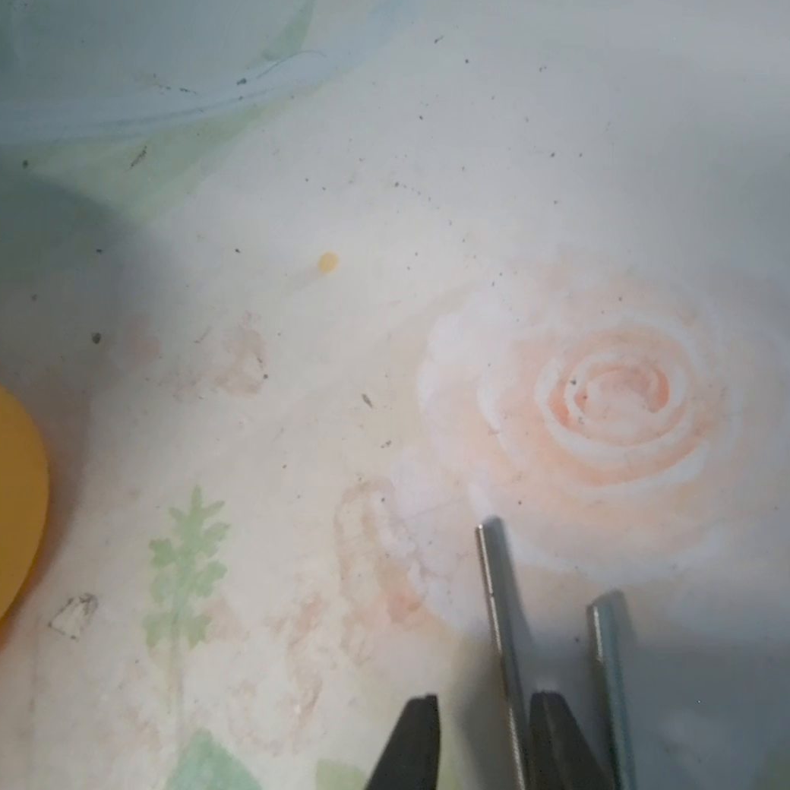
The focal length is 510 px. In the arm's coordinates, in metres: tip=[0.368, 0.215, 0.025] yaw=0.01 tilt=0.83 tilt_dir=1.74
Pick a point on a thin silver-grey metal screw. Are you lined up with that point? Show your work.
Thin silver-grey metal screw: at (617, 718)
Where the gripper would land if lowered vertically: (482, 704)
Error right in the picture ~ 0.028 m
Error up in the picture ~ -0.002 m
Picture right, in the arm's axes = (cos(yaw), sin(yaw)) = (cos(0.01), sin(0.01)) = (1.000, 0.010)
Picture up, in the arm's axes = (-sin(yaw), cos(yaw)) = (-0.010, 1.000)
Move = error right * picture right + error up * picture up = 0.028 * (1.000, 0.010) + (-0.002) * (-0.010, 1.000) = (0.028, -0.002) m
Goal = tip + move = (0.368, 0.215) + (0.028, -0.002) = (0.396, 0.213) m
Distance to move = sqrt(0.028**2 + (-0.002)**2) = 0.028 m
Lined up (within 0.02 m)? 0.028 >= 0.02, so no
